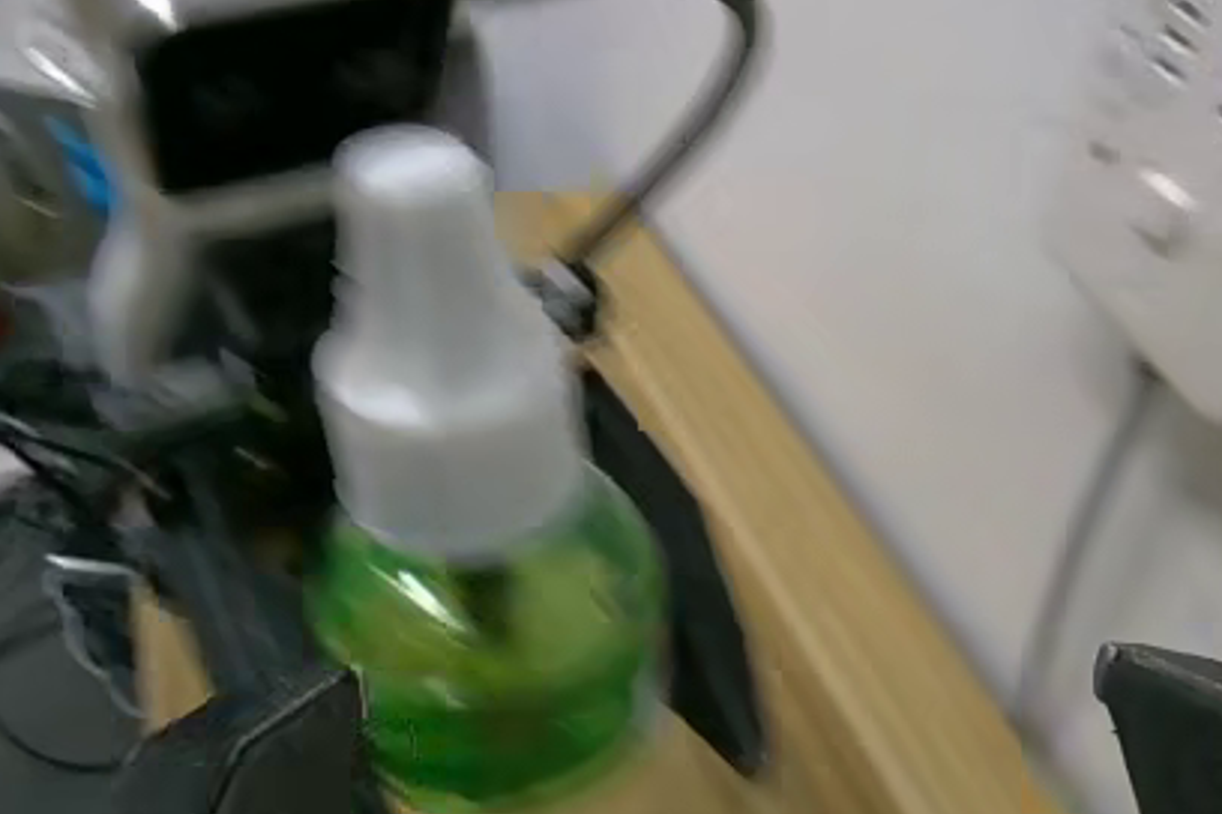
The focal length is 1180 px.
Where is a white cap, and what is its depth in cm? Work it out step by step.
Position in the image: (447, 393)
Endpoints: (315, 371), (546, 321)
Span in the image = sqrt((546 - 315)^2 + (371 - 321)^2) = 236 px
True span ≈ 2.5 cm
Distance = focal length * true span / span in the image = 1180 * 2.5 / 236 = 12.5 cm
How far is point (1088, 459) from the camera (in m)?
0.348
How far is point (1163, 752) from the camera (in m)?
0.095
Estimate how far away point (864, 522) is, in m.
0.510
